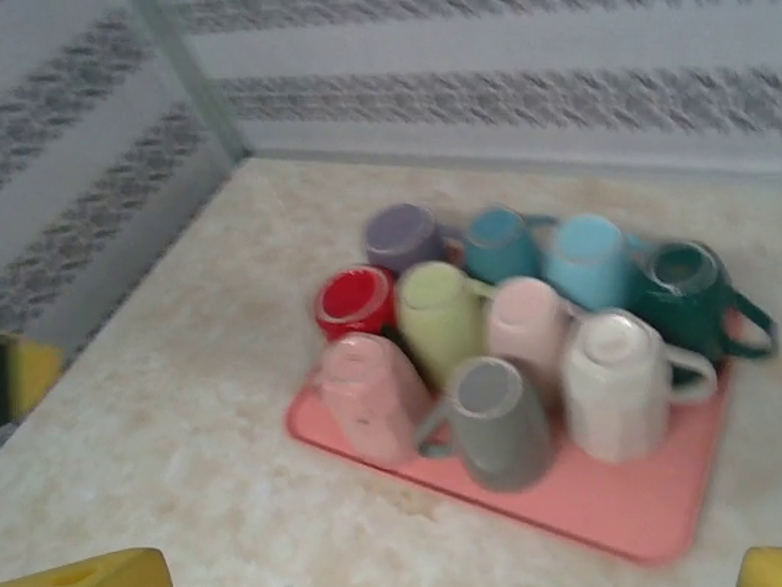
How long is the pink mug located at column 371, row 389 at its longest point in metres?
0.119
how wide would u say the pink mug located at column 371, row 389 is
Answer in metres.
0.072
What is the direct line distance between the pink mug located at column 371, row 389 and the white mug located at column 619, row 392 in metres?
0.180
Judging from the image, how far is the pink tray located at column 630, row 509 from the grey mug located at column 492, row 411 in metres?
0.140
